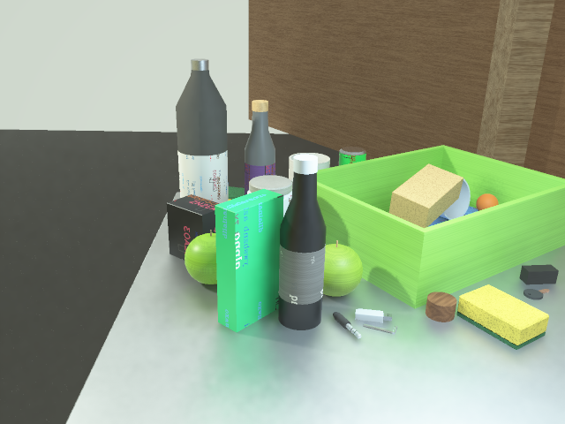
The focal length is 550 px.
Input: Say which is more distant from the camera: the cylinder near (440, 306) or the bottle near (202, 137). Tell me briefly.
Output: Looks like the bottle.
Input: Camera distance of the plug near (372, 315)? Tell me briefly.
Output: About 75.5 cm from the camera.
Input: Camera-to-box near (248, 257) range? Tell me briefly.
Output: Estimated at 70.5 cm.
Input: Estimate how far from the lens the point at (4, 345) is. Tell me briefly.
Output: It's roughly 216.2 cm from the lens.
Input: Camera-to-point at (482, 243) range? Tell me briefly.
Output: About 84.3 cm.
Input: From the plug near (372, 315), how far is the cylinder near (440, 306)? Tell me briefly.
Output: Just about 9.5 cm.
